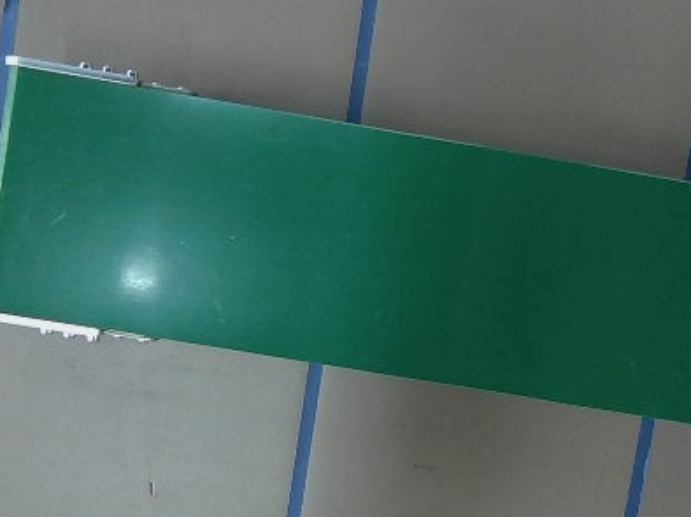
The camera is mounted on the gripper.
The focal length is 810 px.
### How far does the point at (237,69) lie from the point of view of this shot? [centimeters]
Approx. 57.2 cm

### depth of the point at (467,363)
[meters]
Approx. 0.504 m

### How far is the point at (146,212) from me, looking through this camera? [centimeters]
Approx. 50.5 cm

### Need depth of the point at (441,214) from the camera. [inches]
Approx. 19.8 in

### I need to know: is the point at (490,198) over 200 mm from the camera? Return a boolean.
True

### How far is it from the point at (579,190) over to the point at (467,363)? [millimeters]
Approx. 128 mm

